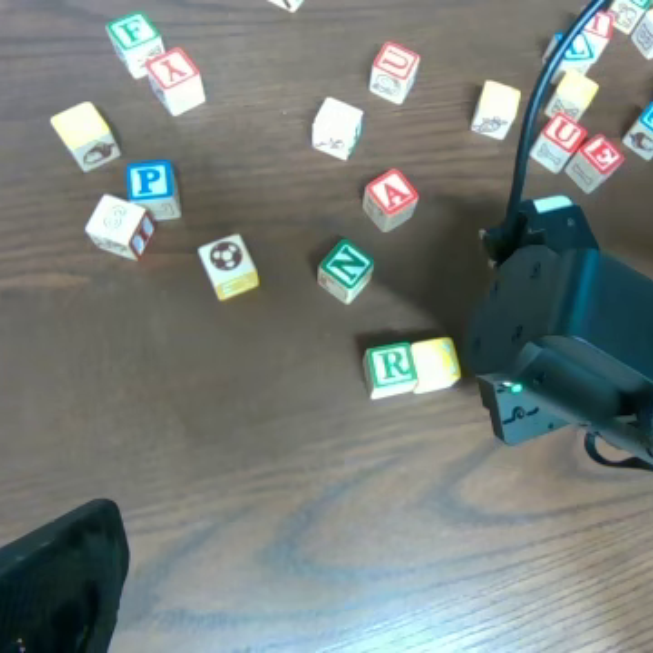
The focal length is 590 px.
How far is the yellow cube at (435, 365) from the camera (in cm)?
41.3
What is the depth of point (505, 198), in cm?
48.5
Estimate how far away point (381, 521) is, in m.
0.393
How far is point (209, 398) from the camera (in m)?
0.397
